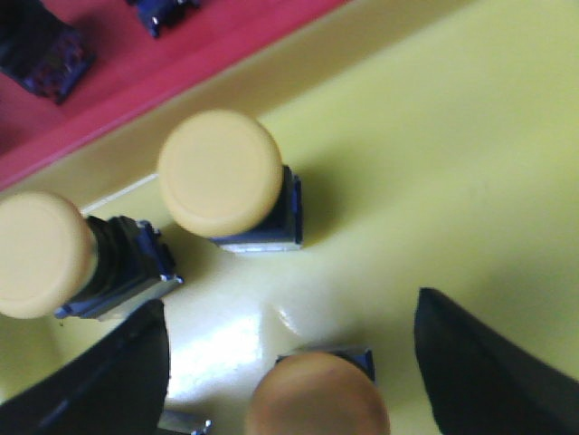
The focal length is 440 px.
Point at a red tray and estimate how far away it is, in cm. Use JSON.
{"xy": [139, 70], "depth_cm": 23.1}
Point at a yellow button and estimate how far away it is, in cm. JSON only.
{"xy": [220, 160], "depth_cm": 13.4}
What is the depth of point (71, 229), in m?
0.135
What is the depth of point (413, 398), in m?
0.183
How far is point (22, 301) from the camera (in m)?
0.133
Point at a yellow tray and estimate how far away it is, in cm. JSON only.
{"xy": [422, 118], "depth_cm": 20.8}
